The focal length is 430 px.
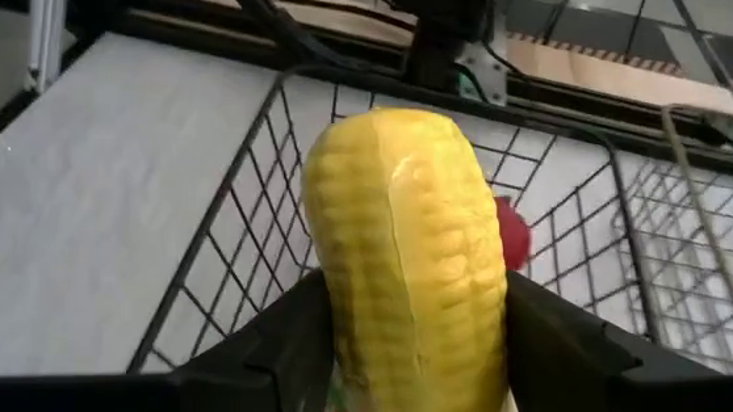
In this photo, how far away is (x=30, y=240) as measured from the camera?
12.80 inches

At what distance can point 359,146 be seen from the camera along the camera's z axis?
0.293 feet

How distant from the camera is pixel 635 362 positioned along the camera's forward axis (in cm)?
6.0

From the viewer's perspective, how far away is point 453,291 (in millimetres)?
87

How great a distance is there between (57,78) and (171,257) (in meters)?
0.255

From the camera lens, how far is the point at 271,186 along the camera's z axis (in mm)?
378

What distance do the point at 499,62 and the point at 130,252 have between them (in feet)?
1.337

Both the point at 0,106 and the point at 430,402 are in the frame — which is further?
the point at 0,106

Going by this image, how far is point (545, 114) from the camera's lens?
46.5 cm

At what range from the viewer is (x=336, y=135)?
92 mm

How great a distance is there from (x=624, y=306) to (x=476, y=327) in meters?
0.326

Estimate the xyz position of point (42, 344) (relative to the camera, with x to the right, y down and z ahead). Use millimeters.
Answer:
(-215, 92, 281)

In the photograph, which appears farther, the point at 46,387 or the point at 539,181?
the point at 539,181

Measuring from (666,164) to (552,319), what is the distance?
48.1 centimetres

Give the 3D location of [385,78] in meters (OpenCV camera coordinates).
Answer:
(0.020, -0.134, 0.451)

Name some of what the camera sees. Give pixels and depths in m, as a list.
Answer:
- yellow corn cob (406, 240): 0.086 m

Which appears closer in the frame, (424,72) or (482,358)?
(482,358)

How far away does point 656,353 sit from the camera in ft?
0.206
